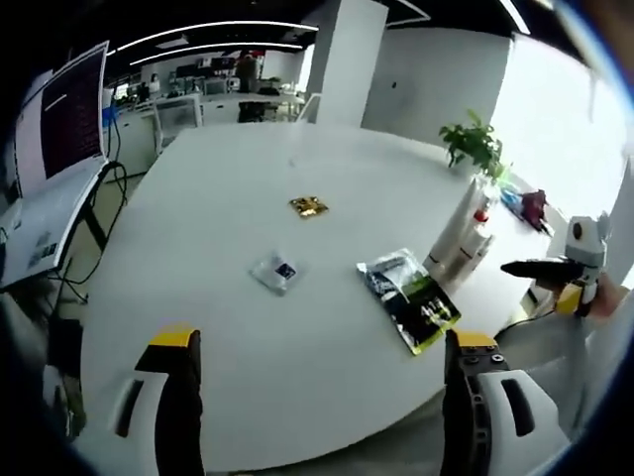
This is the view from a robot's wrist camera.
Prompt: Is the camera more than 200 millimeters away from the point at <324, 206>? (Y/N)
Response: Y

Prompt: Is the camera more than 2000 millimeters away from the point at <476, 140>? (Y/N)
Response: N

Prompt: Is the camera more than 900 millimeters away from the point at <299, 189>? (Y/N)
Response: N

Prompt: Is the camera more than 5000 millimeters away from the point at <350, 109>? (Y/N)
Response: N

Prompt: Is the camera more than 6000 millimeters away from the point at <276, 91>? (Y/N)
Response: N

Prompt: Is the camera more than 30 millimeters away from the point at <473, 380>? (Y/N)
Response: Y

